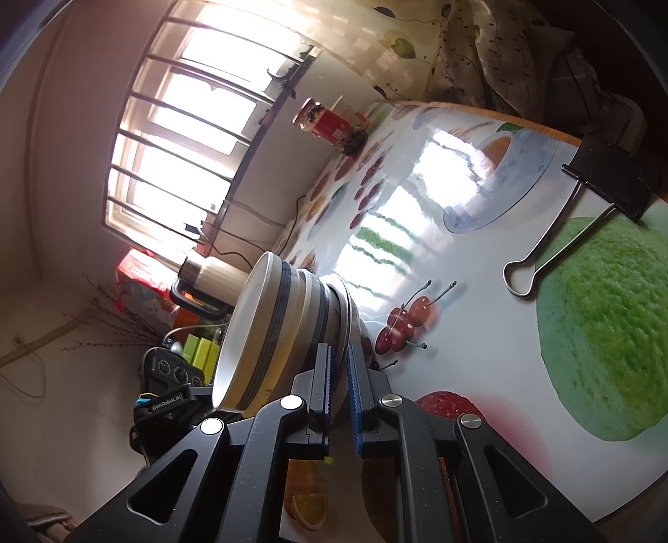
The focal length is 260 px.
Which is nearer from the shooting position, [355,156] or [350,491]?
[350,491]

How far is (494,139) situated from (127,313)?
140.2cm

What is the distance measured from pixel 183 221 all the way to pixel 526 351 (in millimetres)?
1024

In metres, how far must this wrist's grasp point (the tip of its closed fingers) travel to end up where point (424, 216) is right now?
0.12

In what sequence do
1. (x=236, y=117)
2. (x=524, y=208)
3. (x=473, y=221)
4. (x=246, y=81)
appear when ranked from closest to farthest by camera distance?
(x=524, y=208), (x=473, y=221), (x=246, y=81), (x=236, y=117)

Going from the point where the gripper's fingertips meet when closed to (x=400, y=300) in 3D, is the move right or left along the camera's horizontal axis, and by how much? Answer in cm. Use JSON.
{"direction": "right", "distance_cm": 4.3}

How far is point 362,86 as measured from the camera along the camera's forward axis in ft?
1.74

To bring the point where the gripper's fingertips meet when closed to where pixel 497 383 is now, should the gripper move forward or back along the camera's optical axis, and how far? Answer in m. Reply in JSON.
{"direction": "back", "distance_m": 0.047}

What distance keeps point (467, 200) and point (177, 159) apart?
0.90 m

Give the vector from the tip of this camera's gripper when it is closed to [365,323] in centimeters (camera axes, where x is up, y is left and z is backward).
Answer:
(0.7, -2.2, -6.0)

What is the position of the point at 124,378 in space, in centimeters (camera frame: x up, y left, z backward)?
(-49.4, 109.3, -93.7)

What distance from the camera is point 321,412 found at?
75mm

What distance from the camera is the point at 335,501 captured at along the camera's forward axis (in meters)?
0.12

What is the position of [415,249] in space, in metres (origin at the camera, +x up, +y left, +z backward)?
(0.024, -0.057, -0.173)

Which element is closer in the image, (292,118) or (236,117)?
(292,118)

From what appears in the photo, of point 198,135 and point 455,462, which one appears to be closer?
point 455,462

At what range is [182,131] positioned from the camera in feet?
2.12

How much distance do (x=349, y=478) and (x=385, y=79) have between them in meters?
0.65

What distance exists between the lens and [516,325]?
8.6 cm

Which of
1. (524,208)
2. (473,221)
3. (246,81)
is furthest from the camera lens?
(246,81)

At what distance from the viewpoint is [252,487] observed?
4.3cm

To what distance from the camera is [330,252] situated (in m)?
0.32

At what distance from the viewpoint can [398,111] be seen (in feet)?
1.10

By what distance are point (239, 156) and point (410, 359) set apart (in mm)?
829

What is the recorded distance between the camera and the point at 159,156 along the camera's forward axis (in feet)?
2.21

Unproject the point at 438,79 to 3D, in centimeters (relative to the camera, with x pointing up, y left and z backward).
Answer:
(40.4, -20.6, -35.5)

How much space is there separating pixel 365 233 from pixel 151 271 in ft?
2.99
